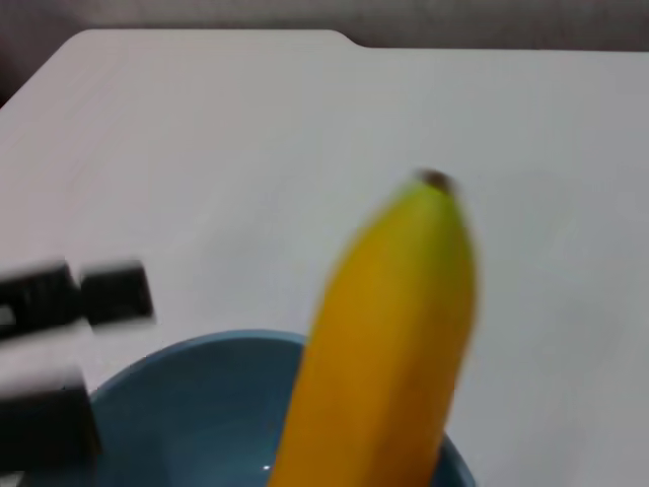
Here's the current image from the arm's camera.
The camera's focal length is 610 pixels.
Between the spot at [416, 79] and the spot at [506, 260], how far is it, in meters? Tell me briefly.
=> About 0.184 m, straight-line.
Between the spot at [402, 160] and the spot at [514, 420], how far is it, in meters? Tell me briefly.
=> About 0.194 m, straight-line.
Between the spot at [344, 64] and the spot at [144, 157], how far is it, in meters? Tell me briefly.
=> About 0.188 m, straight-line.
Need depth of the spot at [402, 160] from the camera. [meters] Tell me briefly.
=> Close to 0.417 m.
